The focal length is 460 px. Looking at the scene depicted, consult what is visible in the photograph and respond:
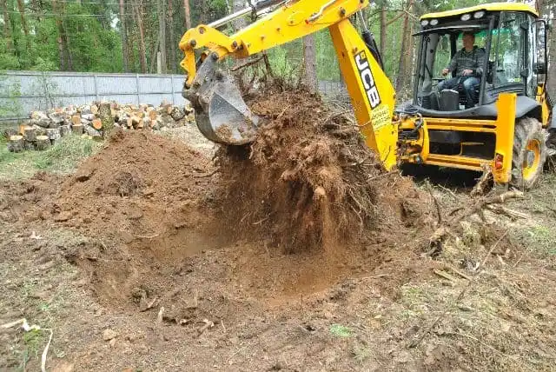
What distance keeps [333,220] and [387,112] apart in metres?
1.51

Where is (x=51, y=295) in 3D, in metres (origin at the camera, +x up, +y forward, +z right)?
(-0.88, 3.72, -1.82)

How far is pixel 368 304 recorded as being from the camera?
347cm

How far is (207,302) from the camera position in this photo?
3.87 m

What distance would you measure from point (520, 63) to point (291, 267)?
5.02 meters

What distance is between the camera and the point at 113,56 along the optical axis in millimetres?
32406

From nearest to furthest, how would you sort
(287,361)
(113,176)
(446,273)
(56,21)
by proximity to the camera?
(287,361)
(446,273)
(113,176)
(56,21)

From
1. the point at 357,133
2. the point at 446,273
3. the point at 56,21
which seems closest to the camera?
the point at 446,273

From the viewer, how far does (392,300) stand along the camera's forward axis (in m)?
3.53

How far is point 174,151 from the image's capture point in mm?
7371

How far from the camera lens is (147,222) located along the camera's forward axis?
527cm

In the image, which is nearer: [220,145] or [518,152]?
[220,145]

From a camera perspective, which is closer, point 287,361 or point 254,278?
point 287,361

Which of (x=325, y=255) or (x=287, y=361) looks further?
(x=325, y=255)

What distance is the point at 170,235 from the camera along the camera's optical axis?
5.17 m

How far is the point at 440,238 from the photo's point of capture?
4.12m

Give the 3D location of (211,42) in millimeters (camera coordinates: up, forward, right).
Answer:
(1180, 3801, -545)

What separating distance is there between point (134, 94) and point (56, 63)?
14.0 meters

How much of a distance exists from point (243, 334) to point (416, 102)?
18.1ft

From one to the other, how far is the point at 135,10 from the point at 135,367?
29.4 metres

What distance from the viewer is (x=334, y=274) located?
4160 millimetres

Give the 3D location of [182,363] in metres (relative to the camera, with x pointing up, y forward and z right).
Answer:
(-1.11, 2.89, -0.60)

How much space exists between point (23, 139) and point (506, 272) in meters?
9.84
